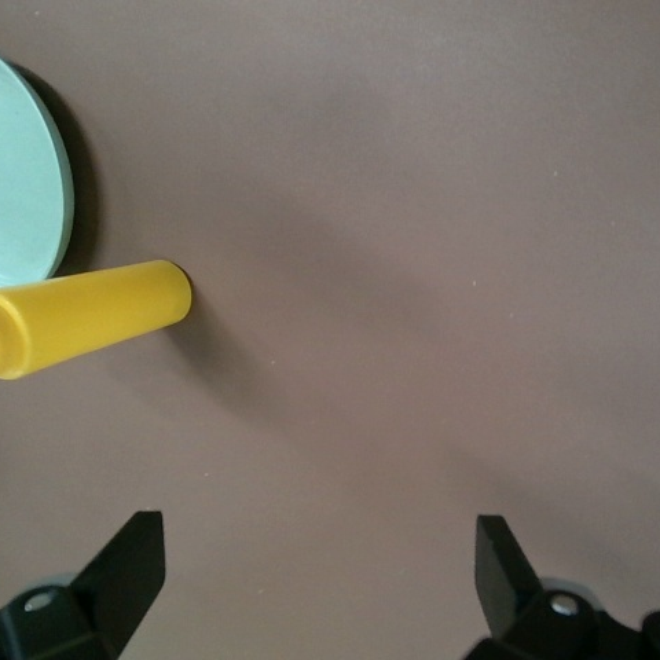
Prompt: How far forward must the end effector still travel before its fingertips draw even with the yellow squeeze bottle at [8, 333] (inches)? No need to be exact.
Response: Still 4 inches.

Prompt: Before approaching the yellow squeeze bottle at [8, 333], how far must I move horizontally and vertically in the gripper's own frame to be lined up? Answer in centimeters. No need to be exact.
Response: Go 16 centimeters to the left and 5 centimeters up.

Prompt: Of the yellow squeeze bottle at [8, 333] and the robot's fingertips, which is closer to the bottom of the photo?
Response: The robot's fingertips are closer to the bottom edge than the yellow squeeze bottle at [8, 333].

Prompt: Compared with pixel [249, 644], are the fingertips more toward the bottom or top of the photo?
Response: The fingertips are closer to the top edge than pixel [249, 644].

